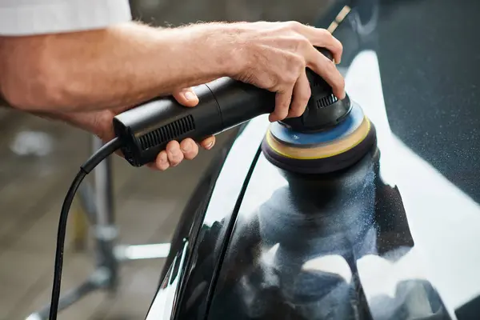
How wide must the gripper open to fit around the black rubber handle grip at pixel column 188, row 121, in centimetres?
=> Probably around 6.9 centimetres.
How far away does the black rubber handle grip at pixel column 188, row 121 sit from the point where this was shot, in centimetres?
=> That's 131.7 centimetres.
